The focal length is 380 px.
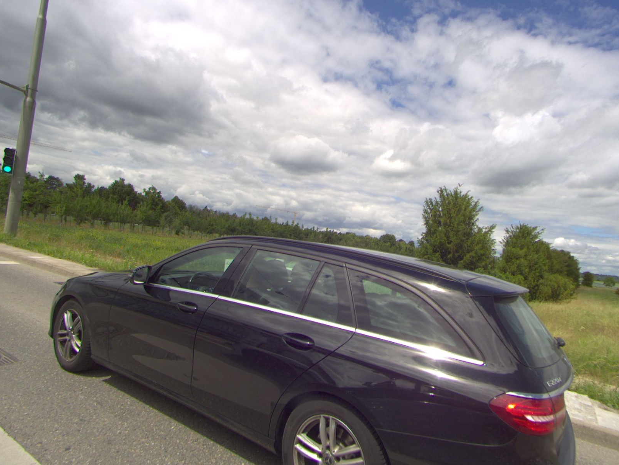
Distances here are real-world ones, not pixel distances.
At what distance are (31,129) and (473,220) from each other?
16.9 m

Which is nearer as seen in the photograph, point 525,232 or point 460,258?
point 460,258

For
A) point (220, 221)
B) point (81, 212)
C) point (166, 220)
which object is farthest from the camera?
point (220, 221)

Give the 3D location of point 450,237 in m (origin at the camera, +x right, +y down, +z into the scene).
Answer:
(5.72, 0.20, 15.13)

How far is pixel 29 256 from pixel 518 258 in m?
26.6

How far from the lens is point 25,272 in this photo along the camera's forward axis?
8.98 m

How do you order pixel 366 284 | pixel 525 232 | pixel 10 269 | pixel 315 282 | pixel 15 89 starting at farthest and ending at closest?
pixel 525 232, pixel 15 89, pixel 10 269, pixel 315 282, pixel 366 284

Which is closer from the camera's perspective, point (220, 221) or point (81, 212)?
point (81, 212)

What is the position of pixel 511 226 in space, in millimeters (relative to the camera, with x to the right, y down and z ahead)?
(15457, -440, 28235)

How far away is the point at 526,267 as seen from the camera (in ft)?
82.7

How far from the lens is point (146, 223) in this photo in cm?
6554

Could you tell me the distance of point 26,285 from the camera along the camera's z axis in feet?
24.7

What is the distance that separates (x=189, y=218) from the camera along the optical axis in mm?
67067

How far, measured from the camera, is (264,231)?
7769cm

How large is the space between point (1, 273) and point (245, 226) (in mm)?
65863

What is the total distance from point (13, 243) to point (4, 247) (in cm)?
138

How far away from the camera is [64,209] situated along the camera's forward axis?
46.1m

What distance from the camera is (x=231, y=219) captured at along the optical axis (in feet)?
259

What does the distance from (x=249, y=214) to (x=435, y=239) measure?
6559cm

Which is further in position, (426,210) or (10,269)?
(426,210)

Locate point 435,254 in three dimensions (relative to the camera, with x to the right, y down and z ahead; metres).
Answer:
(5.20, 0.89, 15.36)

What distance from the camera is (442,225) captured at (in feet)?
52.5

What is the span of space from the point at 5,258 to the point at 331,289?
11065 mm
